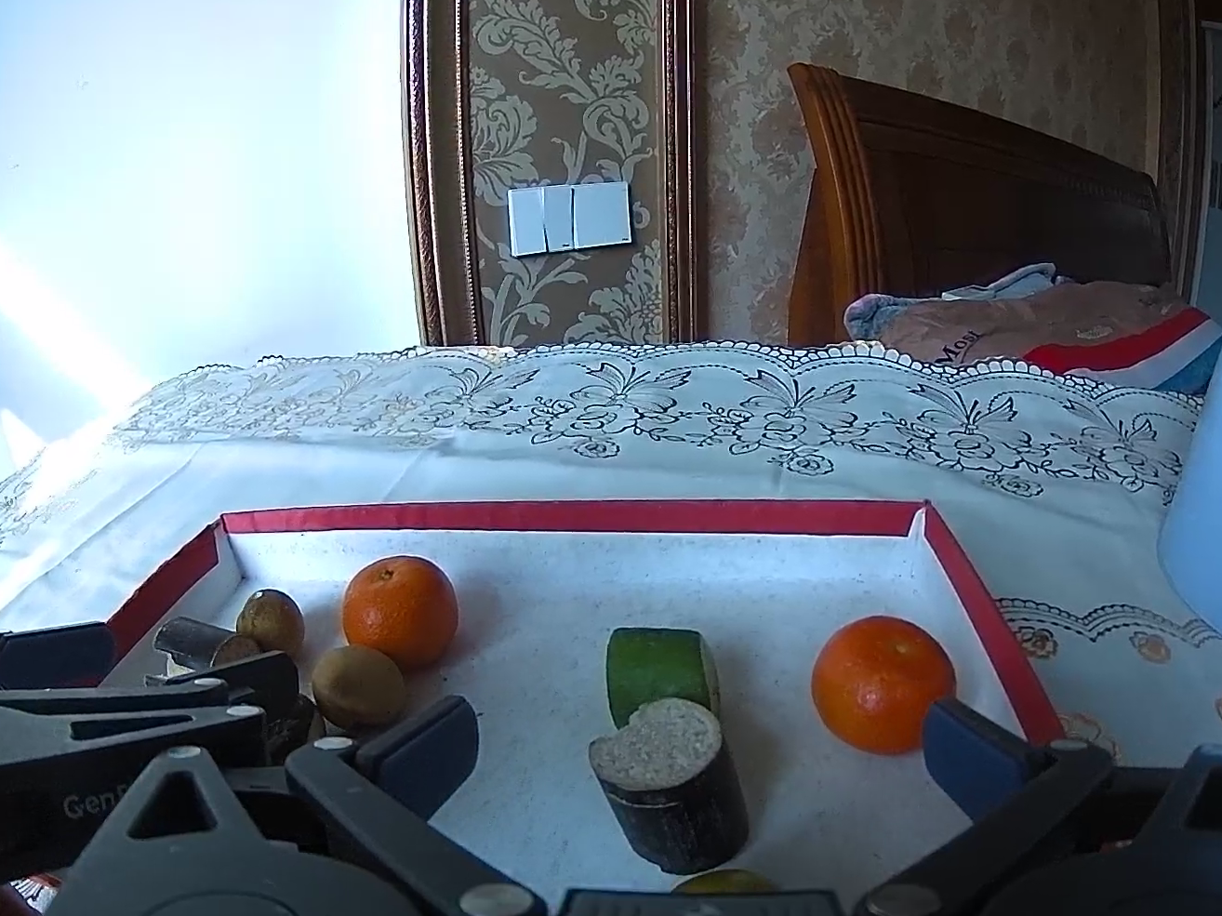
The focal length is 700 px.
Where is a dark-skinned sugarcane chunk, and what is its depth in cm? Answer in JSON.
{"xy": [666, 774], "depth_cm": 15.5}
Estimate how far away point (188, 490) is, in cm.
36.4
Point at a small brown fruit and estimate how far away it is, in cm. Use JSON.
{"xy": [356, 682], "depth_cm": 19.8}
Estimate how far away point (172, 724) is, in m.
0.09
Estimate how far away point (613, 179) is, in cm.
85.9
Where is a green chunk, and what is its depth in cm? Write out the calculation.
Location: (651, 665)
Endpoints: (606, 679), (714, 666)
Size in pixels = sqrt((714 - 606)^2 + (679 - 666)^2) = 109 px
Real size ≈ 3.1 cm
Depth = focal length * real size / size in pixels = 700 * 3.1 / 109 = 19.9 cm
